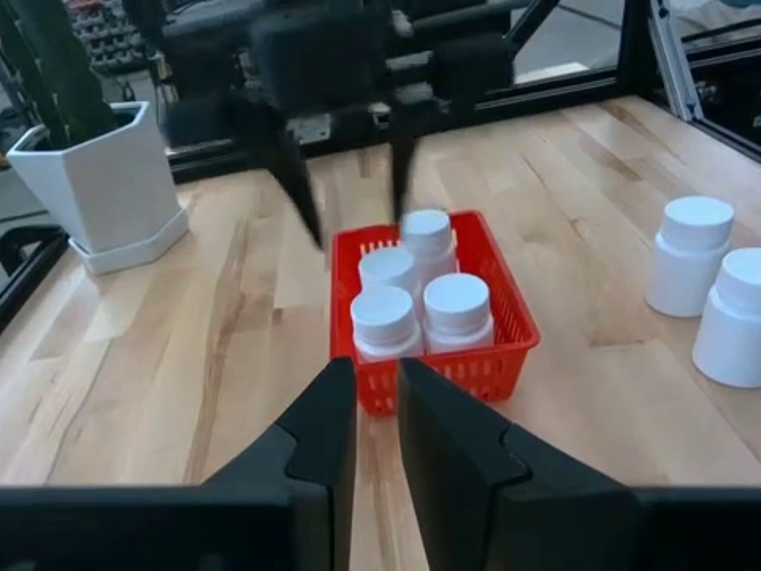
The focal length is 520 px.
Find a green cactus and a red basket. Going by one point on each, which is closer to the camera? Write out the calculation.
Green cactus: at (45, 53), depth ≈ 45.4 cm
Red basket: at (485, 370), depth ≈ 28.4 cm
Compare the depths: 28.4 < 45.4
Closer: red basket
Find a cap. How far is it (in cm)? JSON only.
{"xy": [696, 227], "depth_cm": 29.9}
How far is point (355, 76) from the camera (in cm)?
22.3
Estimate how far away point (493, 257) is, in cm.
33.5
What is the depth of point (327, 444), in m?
0.068
